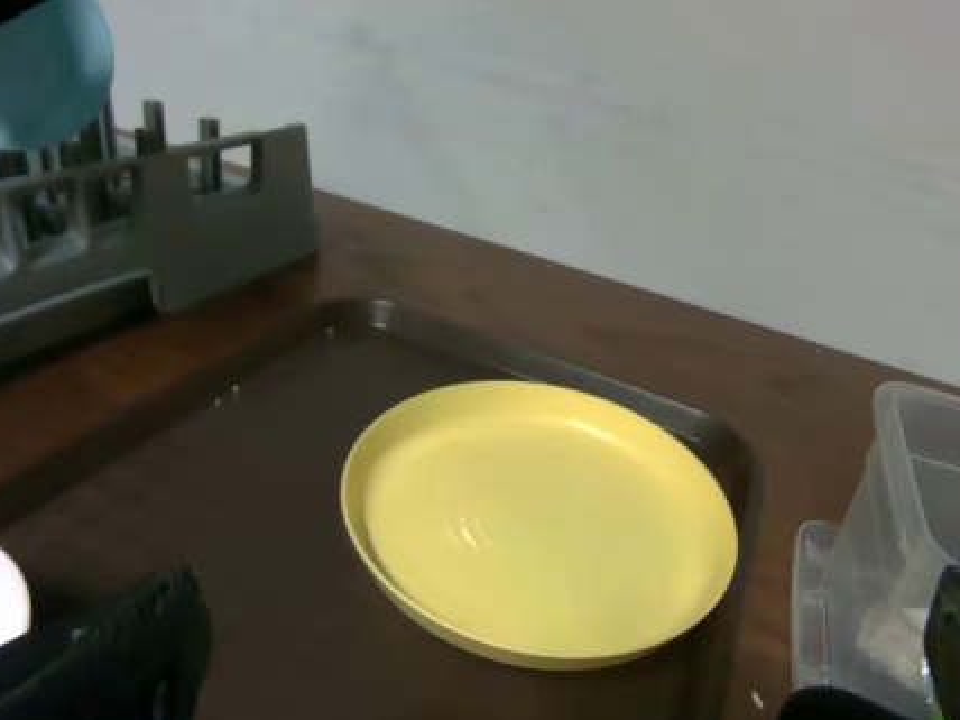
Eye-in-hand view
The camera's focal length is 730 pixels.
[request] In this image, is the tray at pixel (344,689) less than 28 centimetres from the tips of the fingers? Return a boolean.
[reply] true
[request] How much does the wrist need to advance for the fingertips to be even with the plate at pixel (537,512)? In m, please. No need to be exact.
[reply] 0.22 metres
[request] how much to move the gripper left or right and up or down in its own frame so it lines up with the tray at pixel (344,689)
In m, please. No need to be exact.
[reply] 0.08 metres to the left / 0.14 metres down
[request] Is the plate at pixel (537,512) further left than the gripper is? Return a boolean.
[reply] true
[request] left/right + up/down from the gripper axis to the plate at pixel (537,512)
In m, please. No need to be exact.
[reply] 0.01 metres to the left / 0.14 metres down
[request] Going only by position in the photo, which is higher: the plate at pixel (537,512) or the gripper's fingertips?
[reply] the plate at pixel (537,512)
